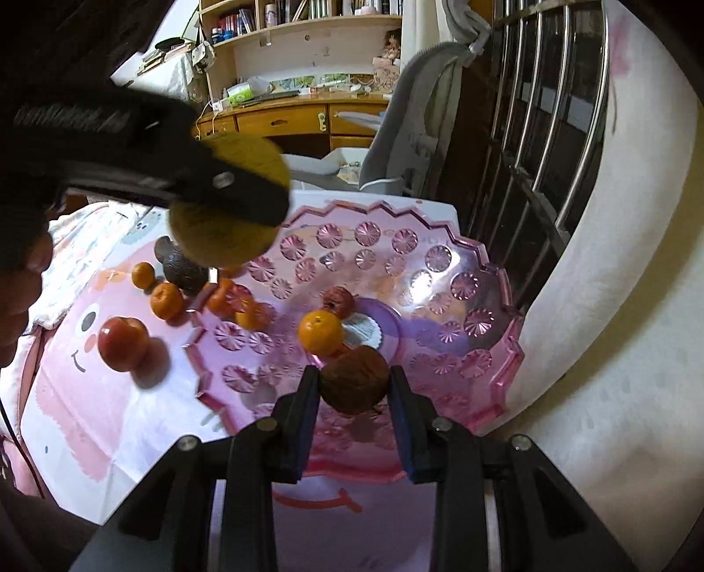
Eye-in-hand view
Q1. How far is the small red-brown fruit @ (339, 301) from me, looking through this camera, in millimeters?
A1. 258

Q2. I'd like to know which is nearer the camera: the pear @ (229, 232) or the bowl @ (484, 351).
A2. pear

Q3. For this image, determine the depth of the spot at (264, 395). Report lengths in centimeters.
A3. 18.7

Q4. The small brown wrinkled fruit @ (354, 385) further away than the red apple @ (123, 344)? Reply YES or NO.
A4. NO

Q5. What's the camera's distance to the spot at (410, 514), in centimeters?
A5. 15.9

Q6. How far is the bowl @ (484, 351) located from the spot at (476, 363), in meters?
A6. 0.013

